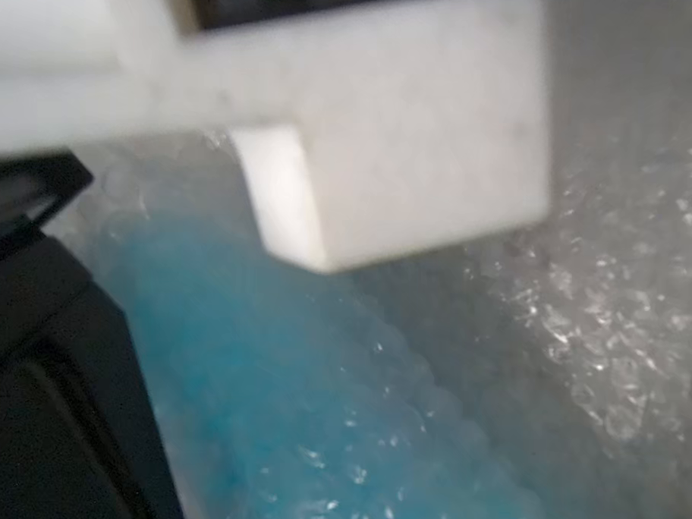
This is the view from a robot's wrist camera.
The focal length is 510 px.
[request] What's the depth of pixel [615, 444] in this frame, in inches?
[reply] Roughly 5 inches.
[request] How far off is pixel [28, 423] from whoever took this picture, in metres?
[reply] Its depth is about 0.08 metres.
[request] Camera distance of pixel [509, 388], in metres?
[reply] It's roughly 0.14 metres from the lens.
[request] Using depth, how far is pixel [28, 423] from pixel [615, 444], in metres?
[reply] The distance is about 0.12 metres.
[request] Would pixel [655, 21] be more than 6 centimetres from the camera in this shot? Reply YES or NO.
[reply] YES.
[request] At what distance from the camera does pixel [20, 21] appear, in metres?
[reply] 0.05 metres or so.
